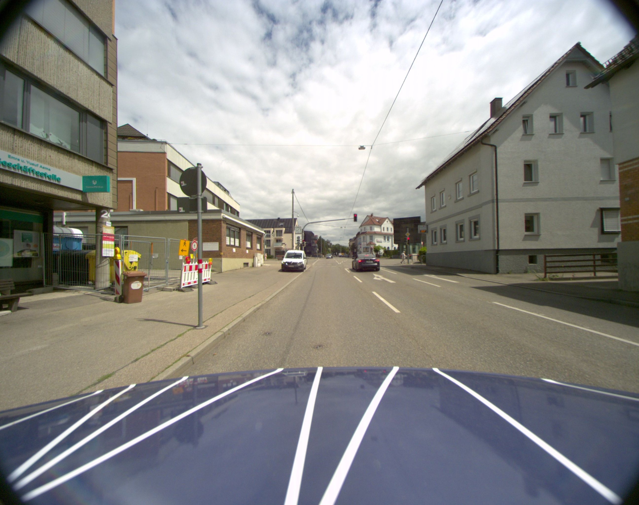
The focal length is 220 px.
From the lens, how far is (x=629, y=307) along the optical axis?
19.5 feet

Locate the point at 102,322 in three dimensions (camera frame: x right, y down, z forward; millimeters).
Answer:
(-5111, 1581, 5263)

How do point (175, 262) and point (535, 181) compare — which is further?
point (175, 262)

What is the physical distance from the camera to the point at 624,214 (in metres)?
7.49

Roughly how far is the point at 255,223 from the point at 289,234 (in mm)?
12771

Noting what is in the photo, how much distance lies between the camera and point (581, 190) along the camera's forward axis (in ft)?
43.0

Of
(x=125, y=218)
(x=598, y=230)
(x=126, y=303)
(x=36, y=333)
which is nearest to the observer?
(x=36, y=333)

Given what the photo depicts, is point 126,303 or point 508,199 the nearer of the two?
point 126,303

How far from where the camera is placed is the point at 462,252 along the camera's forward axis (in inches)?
646

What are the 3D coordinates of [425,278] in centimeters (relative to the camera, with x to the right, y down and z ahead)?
(607, 137, 1301)

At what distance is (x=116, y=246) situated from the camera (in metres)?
6.59

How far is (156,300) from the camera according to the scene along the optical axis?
7711 millimetres

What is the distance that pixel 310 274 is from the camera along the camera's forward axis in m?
17.3

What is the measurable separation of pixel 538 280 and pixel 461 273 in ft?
13.0

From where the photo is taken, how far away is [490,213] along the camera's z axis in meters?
13.5

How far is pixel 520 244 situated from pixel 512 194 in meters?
2.98

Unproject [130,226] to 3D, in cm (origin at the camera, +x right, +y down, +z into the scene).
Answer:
(-1409, -211, 1657)

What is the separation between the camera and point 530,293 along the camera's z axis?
332 inches

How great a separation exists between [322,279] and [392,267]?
10.8m

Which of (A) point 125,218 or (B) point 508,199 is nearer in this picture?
(B) point 508,199

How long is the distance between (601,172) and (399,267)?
14.1 meters

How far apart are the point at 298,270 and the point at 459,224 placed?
12.9 meters

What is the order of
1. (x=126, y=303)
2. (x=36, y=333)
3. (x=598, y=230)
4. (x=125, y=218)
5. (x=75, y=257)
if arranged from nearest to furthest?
1. (x=36, y=333)
2. (x=126, y=303)
3. (x=75, y=257)
4. (x=598, y=230)
5. (x=125, y=218)
